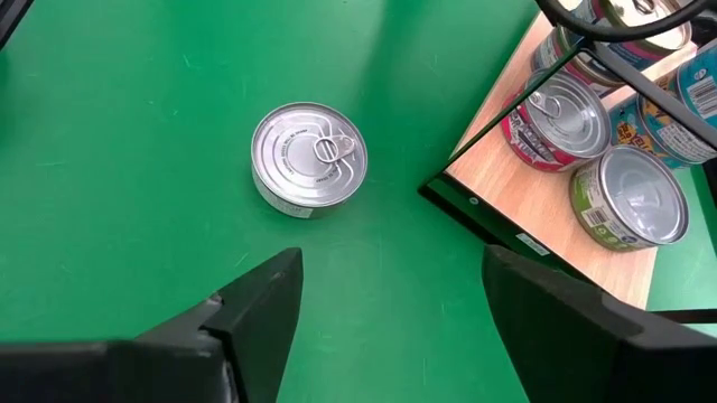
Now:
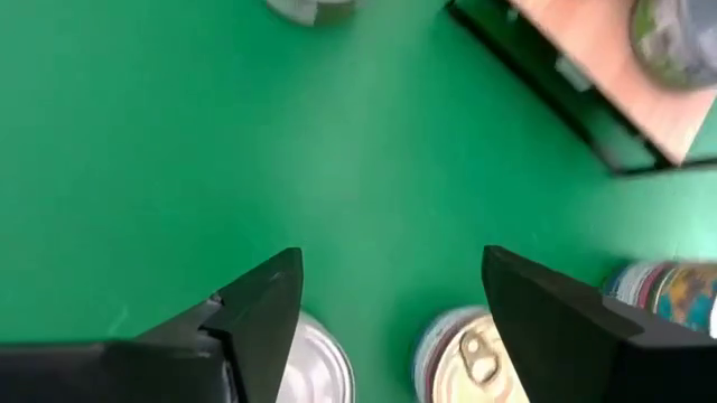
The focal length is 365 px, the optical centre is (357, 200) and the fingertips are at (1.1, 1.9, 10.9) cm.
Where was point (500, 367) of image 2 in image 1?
out of view
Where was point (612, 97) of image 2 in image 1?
[569, 262]
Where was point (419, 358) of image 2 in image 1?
out of view
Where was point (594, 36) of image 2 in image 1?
[543, 214]
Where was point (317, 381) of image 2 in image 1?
out of view
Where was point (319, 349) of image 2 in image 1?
out of view
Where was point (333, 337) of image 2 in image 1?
out of view
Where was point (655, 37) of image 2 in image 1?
[592, 214]
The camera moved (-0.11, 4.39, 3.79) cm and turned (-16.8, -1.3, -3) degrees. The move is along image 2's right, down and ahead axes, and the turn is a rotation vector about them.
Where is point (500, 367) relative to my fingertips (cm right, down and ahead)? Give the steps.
Match in image 1: out of view, so can't triangulate
Depth ~ 20.6 cm
Right of the camera ~ 8.2 cm
Down from the camera ~ 9.6 cm
From the fingertips = (right, down, depth) - fingertips = (8.2, 9.6, 20.6) - (1.1, 1.9, 10.9) = (7.1, 7.7, 9.7) cm
Would the fingertips close on that exact spot? no
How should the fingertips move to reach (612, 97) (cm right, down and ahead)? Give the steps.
Match in image 1: (569, 262)
Lens distortion: small
Without the rotation = (569, 262) rotated by (16.8, 1.3, 3) degrees = (577, 166)
Parallax in y = 166 - 97 = 69 px
Pixels from centre = 166 - 200 = -34 px
Depth = (focal length * move down - pixels from centre * move ahead) / parallax = (365 * 4.39 - (-34) * 3.79) / 69 = (1602.35 - (-128.86)) / 69 = 1731.21 / 69 = 25.1 cm
Right of the camera ~ 17.8 cm
Down from the camera ~ -7.2 cm
From the fingertips = (right, down, depth) - fingertips = (17.8, -7.2, 25.1) - (1.1, 1.9, 10.9) = (16.7, -9.1, 14.2) cm
Would the fingertips close on that exact spot? no
